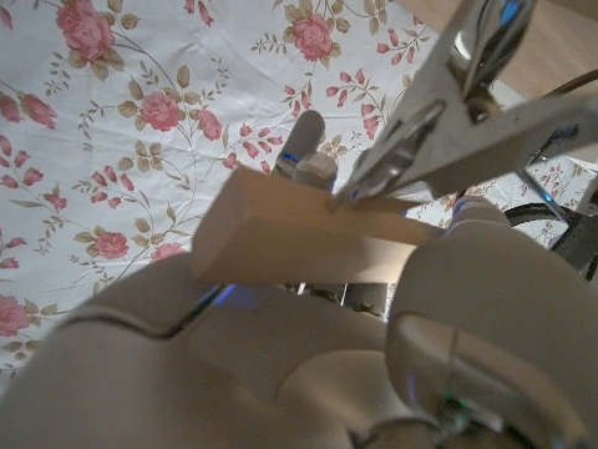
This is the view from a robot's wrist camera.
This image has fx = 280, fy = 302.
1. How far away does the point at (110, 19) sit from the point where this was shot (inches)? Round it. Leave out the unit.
15
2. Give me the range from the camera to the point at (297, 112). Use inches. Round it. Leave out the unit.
18
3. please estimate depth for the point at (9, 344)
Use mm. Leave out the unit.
541
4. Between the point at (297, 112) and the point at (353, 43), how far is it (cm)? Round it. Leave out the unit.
13
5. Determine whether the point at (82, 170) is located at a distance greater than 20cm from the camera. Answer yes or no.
yes
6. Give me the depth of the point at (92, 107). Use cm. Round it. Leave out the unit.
42
